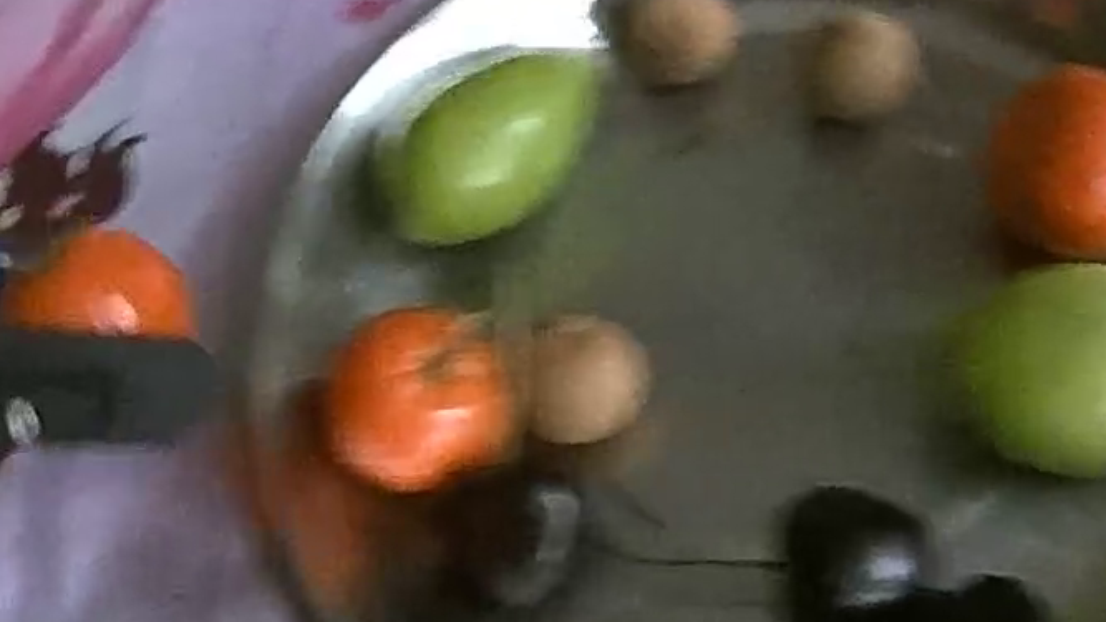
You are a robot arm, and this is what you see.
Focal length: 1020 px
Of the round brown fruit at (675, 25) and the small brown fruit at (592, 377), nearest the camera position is the small brown fruit.
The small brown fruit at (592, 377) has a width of 2.4 cm.
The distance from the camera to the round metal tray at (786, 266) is 22.3 cm.
